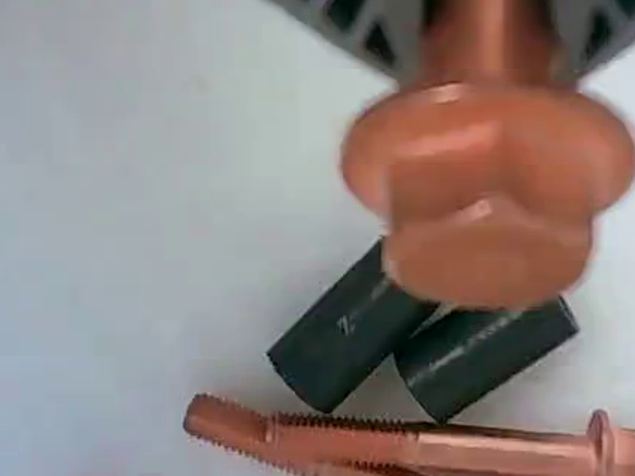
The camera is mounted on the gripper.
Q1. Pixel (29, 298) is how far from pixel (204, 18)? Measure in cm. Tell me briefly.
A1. A string stretched from pixel (204, 18) to pixel (29, 298) would measure 15.6 centimetres.

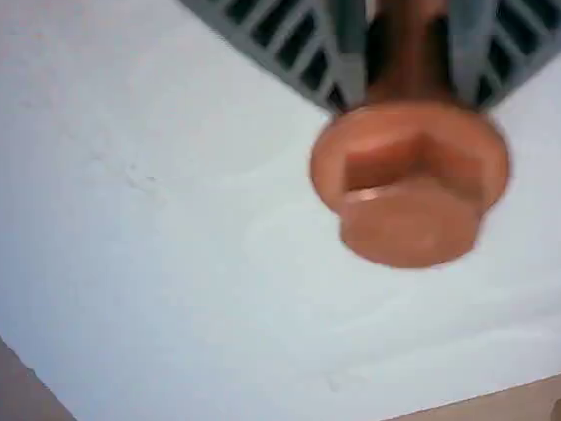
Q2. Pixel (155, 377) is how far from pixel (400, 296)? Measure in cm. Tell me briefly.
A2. A string stretched from pixel (400, 296) to pixel (155, 377) would measure 13.6 centimetres.

